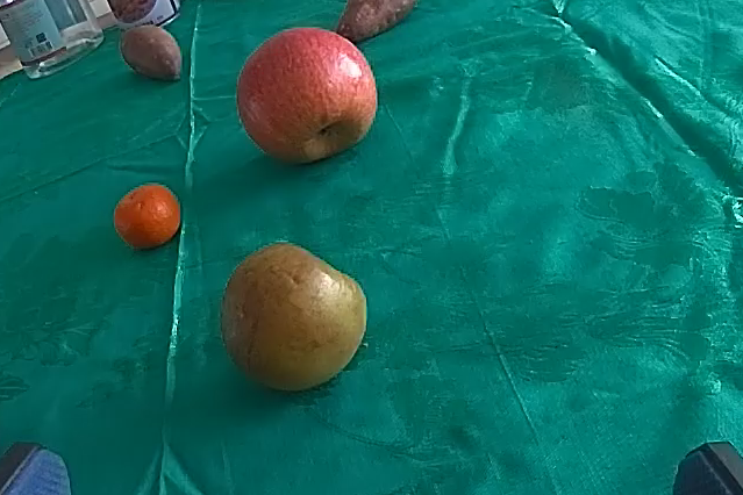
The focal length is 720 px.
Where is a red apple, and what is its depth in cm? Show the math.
Location: (307, 93)
Edge pixels: (248, 133), (363, 56)
Apparent span = sqrt((363 - 248)^2 + (133 - 56)^2) = 138 px
True span: about 6.6 cm
Distance from the camera = focal length * true span / apparent span = 720 * 6.6 / 138 = 34.4 cm
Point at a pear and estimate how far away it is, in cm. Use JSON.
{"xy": [292, 316], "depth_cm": 22.5}
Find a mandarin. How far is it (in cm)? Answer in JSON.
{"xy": [148, 215], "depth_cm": 33.2}
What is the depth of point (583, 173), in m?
0.295
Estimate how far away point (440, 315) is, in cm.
25.5
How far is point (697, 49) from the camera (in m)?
0.349
